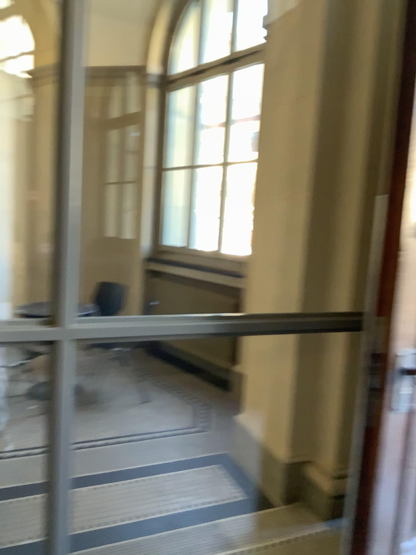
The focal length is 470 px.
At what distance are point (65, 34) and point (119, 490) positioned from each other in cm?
227

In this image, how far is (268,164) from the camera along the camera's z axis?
2.83m

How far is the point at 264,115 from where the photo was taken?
2.84m

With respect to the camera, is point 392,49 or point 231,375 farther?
point 231,375

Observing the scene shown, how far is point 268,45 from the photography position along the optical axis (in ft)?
9.11

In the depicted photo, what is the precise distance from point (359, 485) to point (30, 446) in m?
2.15

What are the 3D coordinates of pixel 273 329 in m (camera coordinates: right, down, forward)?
(0.24, 0.20, 1.76)

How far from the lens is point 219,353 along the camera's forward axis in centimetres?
482

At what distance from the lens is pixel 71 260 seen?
1.42 metres

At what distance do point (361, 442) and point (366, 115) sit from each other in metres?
1.63

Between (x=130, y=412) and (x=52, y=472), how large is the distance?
2.13 metres

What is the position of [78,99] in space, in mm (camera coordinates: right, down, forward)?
(-380, -511, 1355)

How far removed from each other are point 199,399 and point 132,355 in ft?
3.99

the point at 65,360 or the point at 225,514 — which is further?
the point at 225,514

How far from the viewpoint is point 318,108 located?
2.40 m

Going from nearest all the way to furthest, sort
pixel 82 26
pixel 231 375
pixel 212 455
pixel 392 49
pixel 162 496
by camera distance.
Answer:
1. pixel 82 26
2. pixel 392 49
3. pixel 162 496
4. pixel 212 455
5. pixel 231 375

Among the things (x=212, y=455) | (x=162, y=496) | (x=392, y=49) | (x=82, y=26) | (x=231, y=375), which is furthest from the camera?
(x=231, y=375)

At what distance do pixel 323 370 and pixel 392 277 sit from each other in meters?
1.16

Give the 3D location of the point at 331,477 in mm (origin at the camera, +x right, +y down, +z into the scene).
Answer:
(662, 1086, 2523)

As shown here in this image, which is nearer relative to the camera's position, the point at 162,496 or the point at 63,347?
the point at 63,347

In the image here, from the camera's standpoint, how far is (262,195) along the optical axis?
2885 mm

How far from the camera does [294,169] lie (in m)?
2.60

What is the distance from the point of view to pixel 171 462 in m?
2.93
